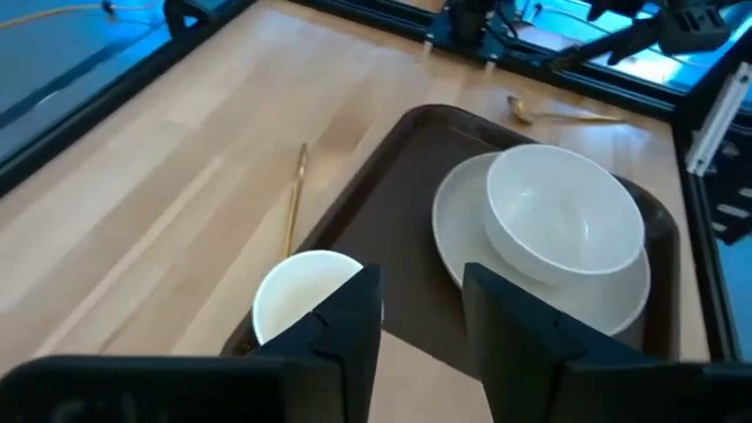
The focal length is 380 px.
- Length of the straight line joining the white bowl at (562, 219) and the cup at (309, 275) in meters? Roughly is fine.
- About 0.29 meters
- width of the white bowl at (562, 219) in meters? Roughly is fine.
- About 0.16 meters
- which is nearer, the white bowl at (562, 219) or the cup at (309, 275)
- The cup
